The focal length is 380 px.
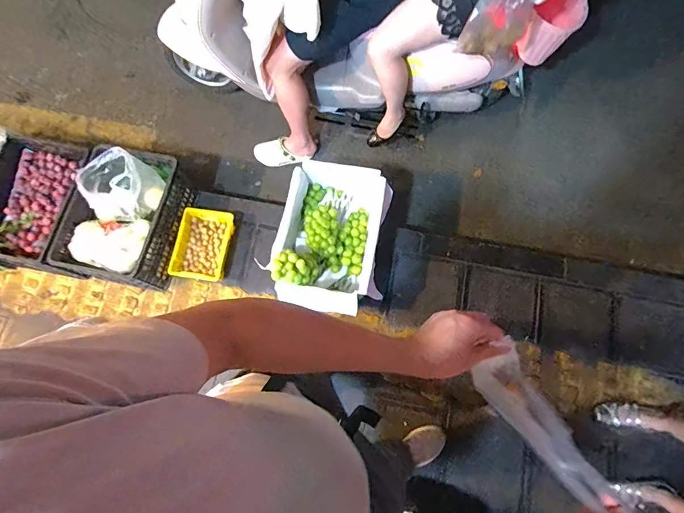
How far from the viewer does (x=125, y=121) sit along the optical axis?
209.0cm

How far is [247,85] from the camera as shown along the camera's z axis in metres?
1.72

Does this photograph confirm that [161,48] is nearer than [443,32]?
No

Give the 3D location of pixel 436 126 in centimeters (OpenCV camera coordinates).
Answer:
(45.8, -63.1, 184.3)

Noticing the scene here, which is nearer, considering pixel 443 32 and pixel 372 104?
pixel 443 32

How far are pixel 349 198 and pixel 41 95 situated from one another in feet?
6.52

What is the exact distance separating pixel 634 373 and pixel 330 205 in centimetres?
134.2

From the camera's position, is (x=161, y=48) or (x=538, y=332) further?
(x=161, y=48)

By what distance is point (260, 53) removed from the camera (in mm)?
1367

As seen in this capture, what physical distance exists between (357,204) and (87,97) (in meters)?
1.74

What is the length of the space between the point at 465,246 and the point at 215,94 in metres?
1.51

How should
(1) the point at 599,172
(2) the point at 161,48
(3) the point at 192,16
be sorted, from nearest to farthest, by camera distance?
(3) the point at 192,16 → (1) the point at 599,172 → (2) the point at 161,48

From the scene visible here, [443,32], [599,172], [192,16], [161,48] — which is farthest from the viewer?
[161,48]

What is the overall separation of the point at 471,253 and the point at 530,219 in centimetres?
49.0

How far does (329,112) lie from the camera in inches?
72.11

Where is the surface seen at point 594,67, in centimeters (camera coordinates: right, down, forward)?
(119.4, -89.3, 180.1)

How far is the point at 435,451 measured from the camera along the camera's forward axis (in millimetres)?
1426

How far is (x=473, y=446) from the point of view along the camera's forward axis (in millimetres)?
1419

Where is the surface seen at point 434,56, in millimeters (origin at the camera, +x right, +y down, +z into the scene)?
(370, -802, 1527)

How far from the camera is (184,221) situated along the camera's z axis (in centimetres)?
160.1

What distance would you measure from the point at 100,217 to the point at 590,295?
200.1cm

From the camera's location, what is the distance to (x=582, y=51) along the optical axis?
1.80m

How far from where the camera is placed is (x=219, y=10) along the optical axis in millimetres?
1393
